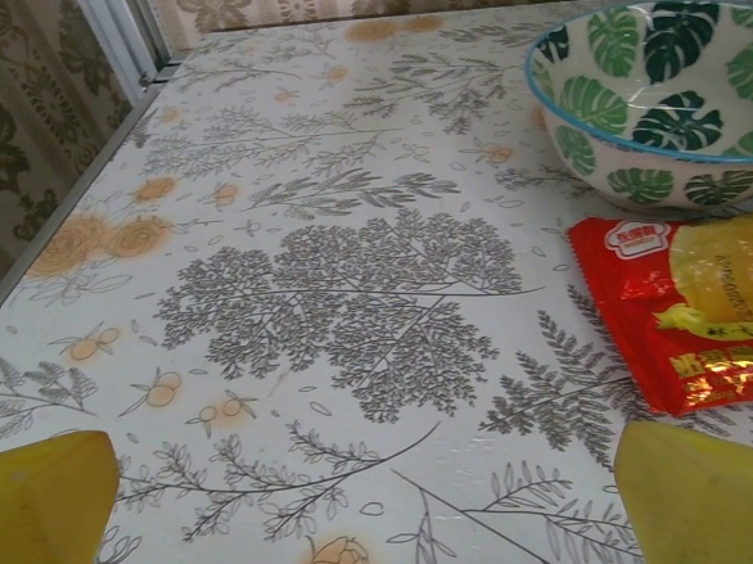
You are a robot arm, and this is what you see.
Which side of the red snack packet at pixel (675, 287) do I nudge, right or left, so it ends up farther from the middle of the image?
left
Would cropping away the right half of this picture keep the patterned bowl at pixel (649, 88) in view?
no
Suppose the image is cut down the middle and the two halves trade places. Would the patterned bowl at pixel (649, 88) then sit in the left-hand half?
yes
